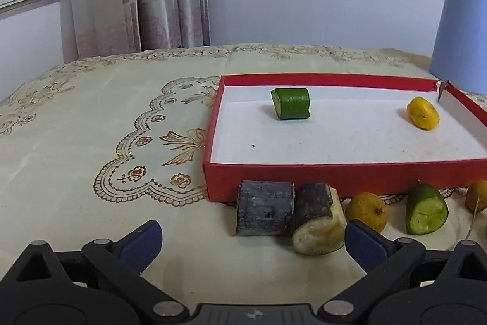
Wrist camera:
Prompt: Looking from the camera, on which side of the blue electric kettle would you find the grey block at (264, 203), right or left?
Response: Left

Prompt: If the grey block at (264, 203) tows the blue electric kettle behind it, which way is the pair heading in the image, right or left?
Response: Left

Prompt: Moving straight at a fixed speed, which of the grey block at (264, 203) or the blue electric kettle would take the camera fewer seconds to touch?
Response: The grey block

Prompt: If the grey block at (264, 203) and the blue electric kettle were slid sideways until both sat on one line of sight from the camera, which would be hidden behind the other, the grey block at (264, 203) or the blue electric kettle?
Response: The blue electric kettle

